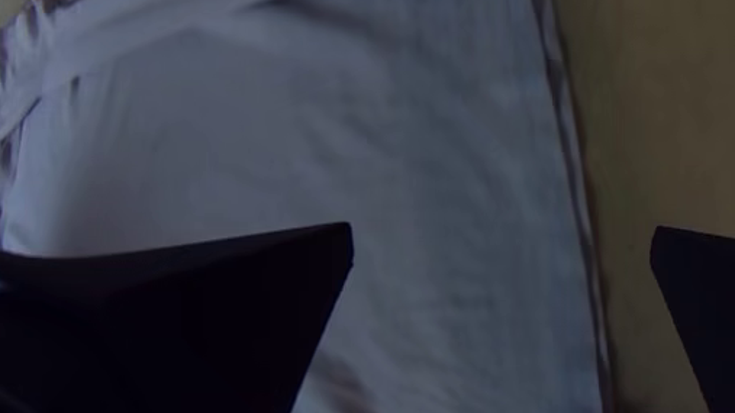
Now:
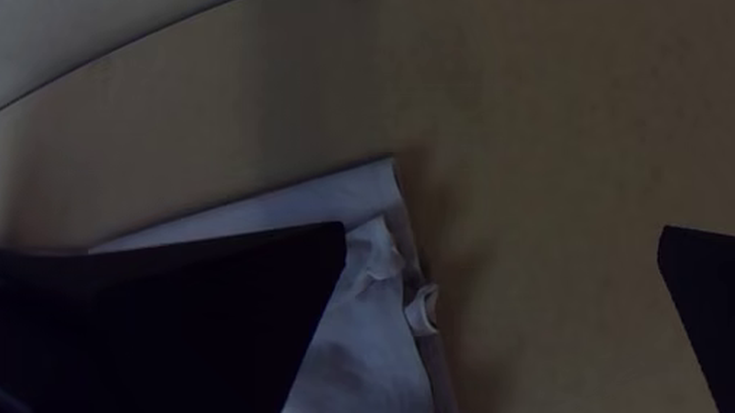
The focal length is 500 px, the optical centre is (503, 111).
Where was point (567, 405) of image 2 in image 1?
[688, 29]
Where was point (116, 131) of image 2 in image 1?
out of view
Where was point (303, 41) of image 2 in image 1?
out of view
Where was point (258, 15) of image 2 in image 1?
out of view
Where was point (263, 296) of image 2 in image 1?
on the gripper
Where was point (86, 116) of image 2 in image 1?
out of view
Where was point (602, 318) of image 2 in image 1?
out of view
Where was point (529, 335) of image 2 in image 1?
out of view
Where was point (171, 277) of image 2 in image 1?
on the gripper
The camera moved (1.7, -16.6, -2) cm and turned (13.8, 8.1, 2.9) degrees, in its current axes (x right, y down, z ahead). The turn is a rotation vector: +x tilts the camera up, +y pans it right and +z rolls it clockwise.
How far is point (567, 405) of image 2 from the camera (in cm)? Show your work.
Match in image 1: (688, 29)
Lens distortion: too large to triangulate
Depth ≈ 26.5 cm
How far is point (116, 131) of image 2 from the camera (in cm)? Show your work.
Match in image 1: out of view, so can't triangulate
Depth ≈ 35.3 cm
